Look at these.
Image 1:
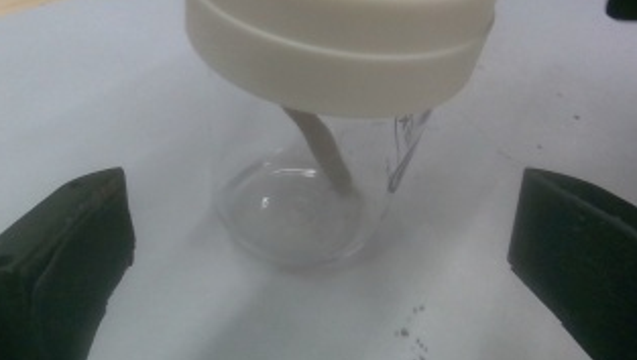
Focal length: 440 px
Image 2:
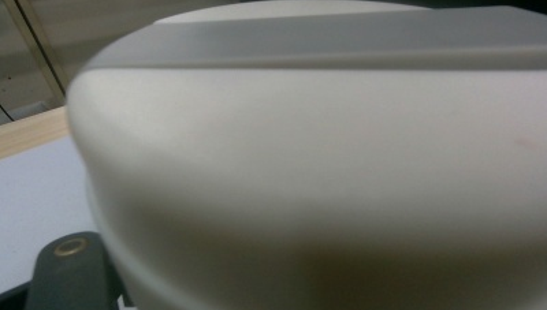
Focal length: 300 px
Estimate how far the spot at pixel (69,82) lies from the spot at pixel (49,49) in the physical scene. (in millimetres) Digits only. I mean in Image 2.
134
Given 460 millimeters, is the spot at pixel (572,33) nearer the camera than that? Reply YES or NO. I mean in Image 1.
YES.
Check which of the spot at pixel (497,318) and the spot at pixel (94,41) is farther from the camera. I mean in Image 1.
spot at pixel (94,41)
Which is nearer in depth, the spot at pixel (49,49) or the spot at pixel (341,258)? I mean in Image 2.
spot at pixel (341,258)
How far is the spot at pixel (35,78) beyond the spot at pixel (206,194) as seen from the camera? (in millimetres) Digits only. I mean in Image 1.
32
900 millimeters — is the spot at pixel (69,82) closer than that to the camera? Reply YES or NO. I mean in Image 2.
NO.
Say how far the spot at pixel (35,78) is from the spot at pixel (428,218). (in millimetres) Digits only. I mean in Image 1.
213
